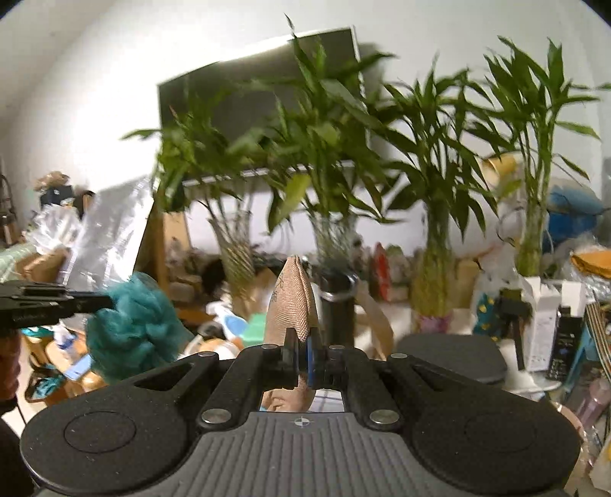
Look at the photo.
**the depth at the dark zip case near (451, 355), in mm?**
About 446 millimetres from the camera.

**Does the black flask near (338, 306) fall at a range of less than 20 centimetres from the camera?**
no

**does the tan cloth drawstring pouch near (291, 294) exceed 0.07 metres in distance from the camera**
yes

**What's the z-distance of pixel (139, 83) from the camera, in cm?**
That's 111.4 centimetres.

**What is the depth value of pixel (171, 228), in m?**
Looks like 1.410 metres.

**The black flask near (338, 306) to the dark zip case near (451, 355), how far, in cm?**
Best guess: 22.9 centimetres.

